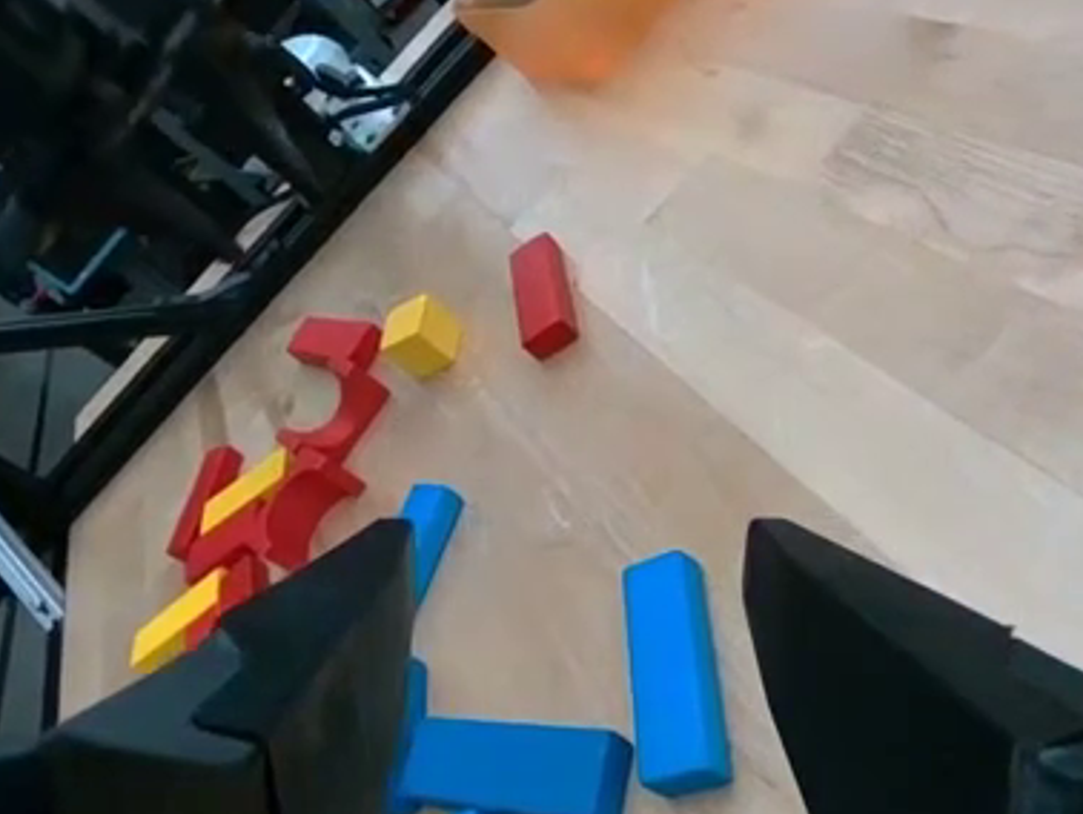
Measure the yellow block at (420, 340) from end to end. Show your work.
Real size ≈ 4.1 cm
Edges: (402, 368), (443, 306)
Size in the image = sqrt((443 - 402)^2 + (368 - 306)^2) = 74 px
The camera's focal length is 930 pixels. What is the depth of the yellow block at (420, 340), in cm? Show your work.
Distance = focal length * real size / size in the image = 930 * 4.1 / 74 = 51.5 cm
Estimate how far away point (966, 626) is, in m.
0.076
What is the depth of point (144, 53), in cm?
40.0
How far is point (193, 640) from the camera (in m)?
0.510
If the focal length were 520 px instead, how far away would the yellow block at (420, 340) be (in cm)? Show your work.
Distance = focal length * real size / size in the image = 520 * 4.1 / 74 = 28.8 cm
